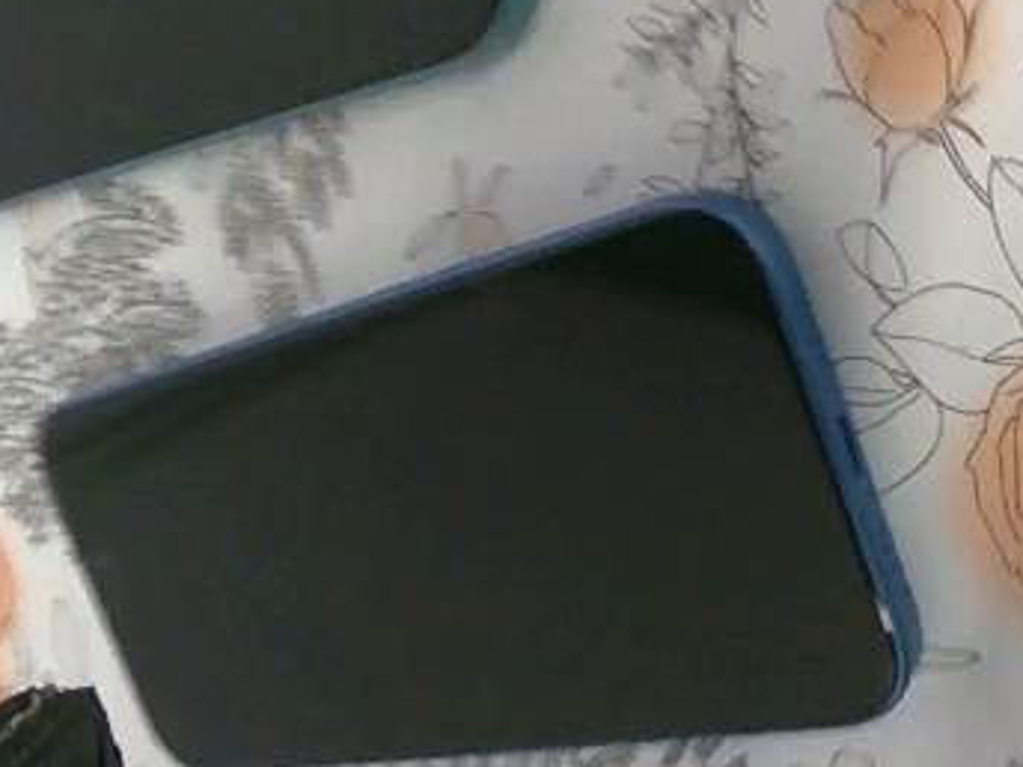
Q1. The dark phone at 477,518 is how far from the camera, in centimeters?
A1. 18.3 cm

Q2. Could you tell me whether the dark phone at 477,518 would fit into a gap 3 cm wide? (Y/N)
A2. N

